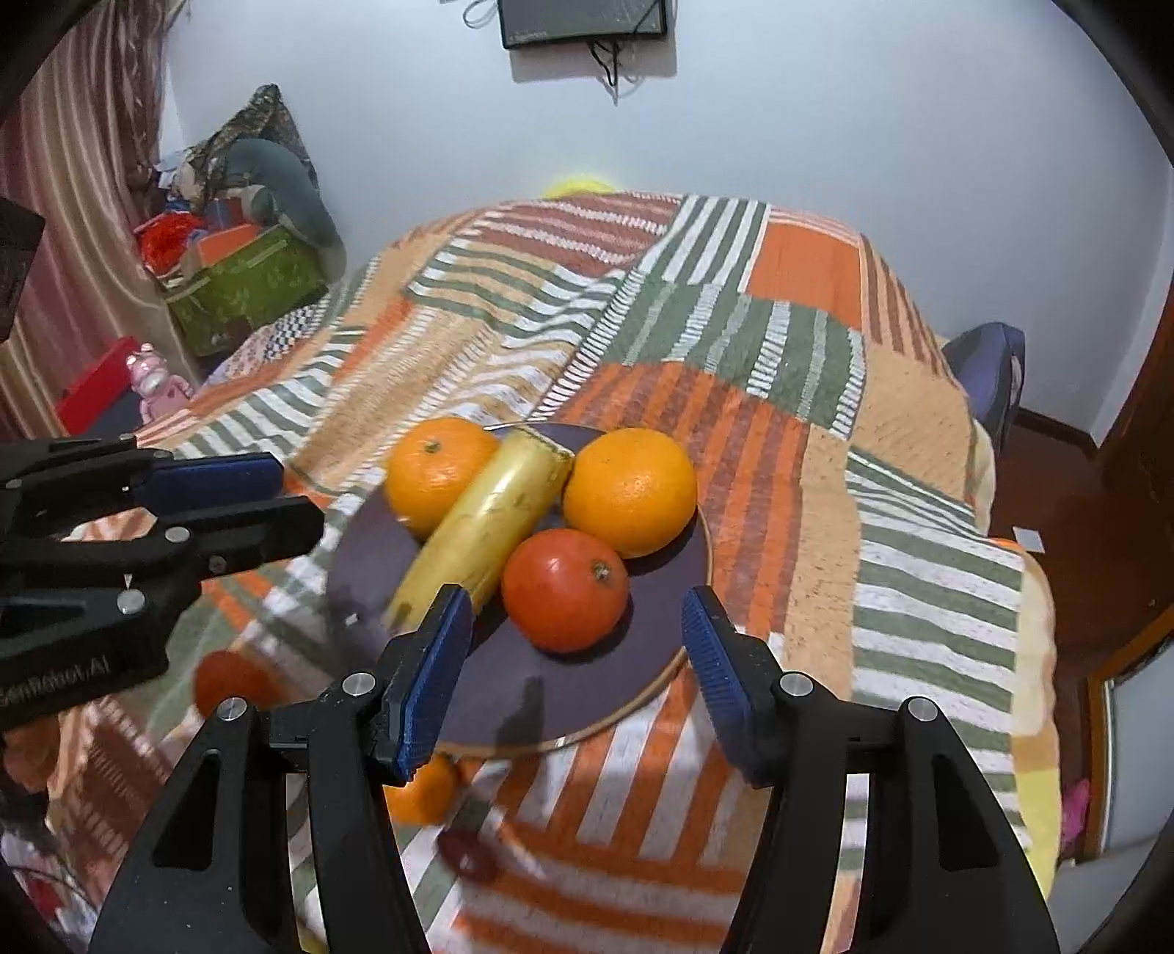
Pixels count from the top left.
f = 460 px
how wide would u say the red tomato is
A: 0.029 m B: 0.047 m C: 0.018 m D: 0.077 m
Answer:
B
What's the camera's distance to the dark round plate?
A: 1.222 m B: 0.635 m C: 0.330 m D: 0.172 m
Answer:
D
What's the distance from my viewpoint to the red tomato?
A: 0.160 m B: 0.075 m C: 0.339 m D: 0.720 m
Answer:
A
